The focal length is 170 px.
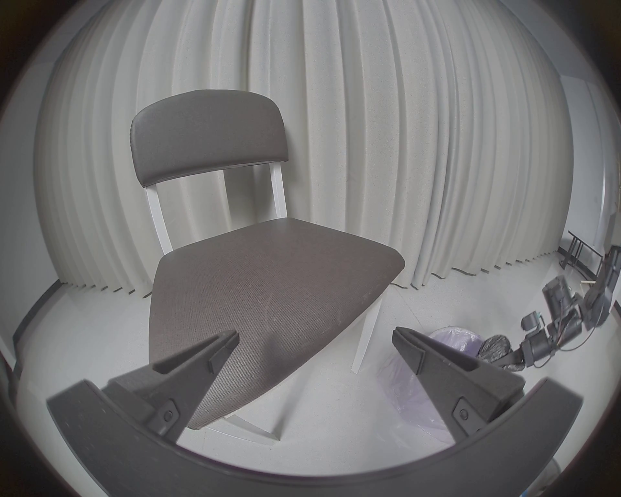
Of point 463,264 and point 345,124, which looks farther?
point 463,264

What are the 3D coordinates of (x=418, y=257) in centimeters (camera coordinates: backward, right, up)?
(-69.9, 50.3, -3.9)

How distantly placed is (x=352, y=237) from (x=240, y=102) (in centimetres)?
42.5

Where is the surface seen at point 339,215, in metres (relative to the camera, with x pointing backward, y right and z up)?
(-0.601, 0.108, 0.120)

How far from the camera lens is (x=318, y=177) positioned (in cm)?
60.5

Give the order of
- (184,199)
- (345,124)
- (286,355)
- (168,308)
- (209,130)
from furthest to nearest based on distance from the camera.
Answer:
(184,199) > (345,124) > (209,130) > (168,308) > (286,355)

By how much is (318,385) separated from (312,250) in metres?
0.446

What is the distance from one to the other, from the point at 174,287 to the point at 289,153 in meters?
0.508

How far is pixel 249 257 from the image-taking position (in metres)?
0.277

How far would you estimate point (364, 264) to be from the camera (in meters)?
0.244

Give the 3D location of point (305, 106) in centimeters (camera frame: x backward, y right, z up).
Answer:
(-45.5, -1.6, 47.7)

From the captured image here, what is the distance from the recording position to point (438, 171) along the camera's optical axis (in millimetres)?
522

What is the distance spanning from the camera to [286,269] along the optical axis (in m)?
0.243

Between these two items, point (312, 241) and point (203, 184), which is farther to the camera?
point (203, 184)

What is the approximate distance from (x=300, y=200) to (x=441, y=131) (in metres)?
0.625

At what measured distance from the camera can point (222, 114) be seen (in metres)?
0.296

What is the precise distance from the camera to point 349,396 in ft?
1.284

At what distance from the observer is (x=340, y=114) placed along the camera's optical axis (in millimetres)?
440

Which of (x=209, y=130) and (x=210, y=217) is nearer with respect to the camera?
(x=209, y=130)

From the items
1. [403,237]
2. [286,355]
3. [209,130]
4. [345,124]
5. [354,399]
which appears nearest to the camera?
[286,355]

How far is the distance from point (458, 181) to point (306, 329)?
93.6 centimetres

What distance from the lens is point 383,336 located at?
1.913 ft

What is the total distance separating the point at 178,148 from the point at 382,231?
0.705 m
